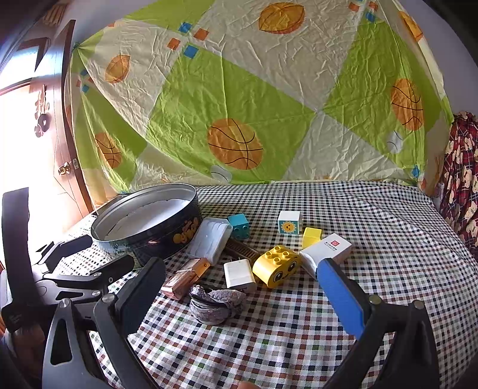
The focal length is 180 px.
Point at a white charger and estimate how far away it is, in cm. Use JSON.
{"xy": [239, 277], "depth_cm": 22.6}
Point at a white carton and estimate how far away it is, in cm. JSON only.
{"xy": [334, 247], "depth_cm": 23.9}
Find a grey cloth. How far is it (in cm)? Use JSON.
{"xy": [205, 308], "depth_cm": 17.9}
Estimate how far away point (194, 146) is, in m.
0.520
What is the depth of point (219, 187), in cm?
58.1
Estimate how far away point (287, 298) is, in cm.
20.7
